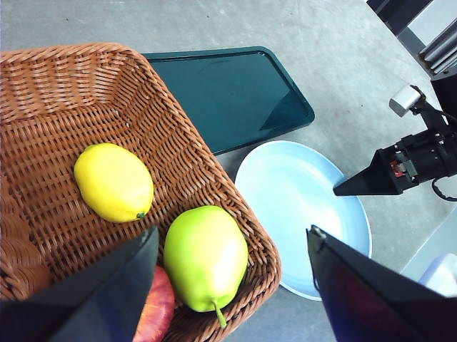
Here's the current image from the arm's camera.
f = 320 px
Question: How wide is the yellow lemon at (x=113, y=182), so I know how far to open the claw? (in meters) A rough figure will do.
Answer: Just about 0.08 meters.

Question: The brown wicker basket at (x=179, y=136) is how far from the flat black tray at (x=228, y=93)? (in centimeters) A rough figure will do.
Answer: It's about 17 centimeters.

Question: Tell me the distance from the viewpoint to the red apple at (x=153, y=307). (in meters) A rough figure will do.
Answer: Depth: 0.06 meters.

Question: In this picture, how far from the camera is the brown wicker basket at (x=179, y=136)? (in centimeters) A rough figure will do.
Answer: It's roughly 33 centimeters from the lens.

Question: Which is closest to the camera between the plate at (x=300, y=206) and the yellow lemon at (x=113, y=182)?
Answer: the yellow lemon

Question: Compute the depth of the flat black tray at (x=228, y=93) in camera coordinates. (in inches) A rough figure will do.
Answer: The camera is 19 inches from the flat black tray at (x=228, y=93).

